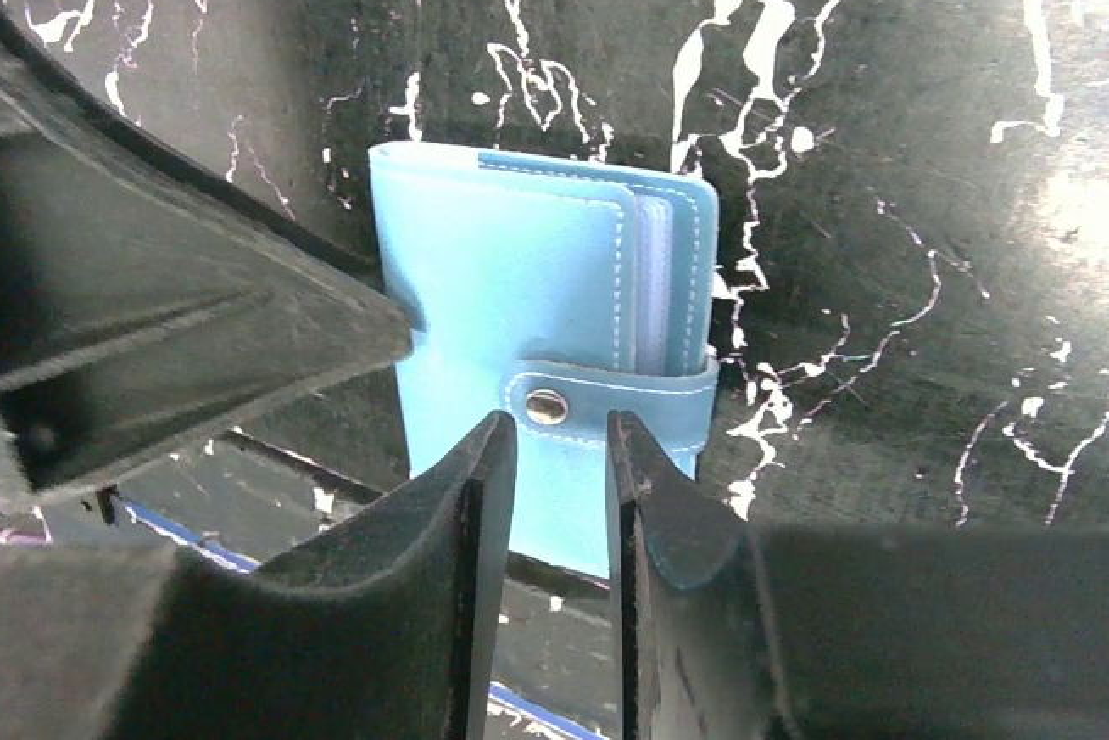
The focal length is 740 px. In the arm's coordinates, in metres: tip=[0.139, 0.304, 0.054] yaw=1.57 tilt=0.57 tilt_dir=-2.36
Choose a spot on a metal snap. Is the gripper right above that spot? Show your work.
Metal snap: pixel (546, 404)
Spot straight below the gripper: (588, 388)
Error right in the image ≈ -0.010 m
Error up in the image ≈ -0.007 m
Image right, in the arm's axes = (cos(yaw), sin(yaw)) = (cos(1.57), sin(1.57)) = (0.001, 1.000)
Image up, in the arm's axes = (-sin(yaw), cos(yaw)) = (-1.000, 0.001)
Move = error right · image right + error up · image up = -0.010 · (0.001, 1.000) + (-0.007) · (-1.000, 0.001) = (0.007, -0.010) m
Target = tip + move = (0.139, 0.304) + (0.007, -0.010) = (0.146, 0.294) m
Distance to move = √(0.007² + (-0.010)²) = 0.012 m
Lined up (within 0.02 m)? 0.012 < 0.02, so yes
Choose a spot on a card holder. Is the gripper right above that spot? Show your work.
Card holder: pixel (546, 252)
Spot straight below the gripper: (588, 388)
Error right in the image ≈ -0.011 m
Error up in the image ≈ 0.028 m
Image right, in the arm's axes = (cos(yaw), sin(yaw)) = (cos(1.57), sin(1.57)) = (0.001, 1.000)
Image up, in the arm's axes = (-sin(yaw), cos(yaw)) = (-1.000, 0.001)
Move = error right · image right + error up · image up = -0.011 · (0.001, 1.000) + 0.028 · (-1.000, 0.001) = (-0.028, -0.011) m
Target = tip + move = (0.139, 0.304) + (-0.028, -0.011) = (0.111, 0.293) m
Distance to move = √((-0.028)² + (-0.011)²) = 0.030 m
Lined up (within 0.02 m)? 0.030 ≥ 0.02, so no
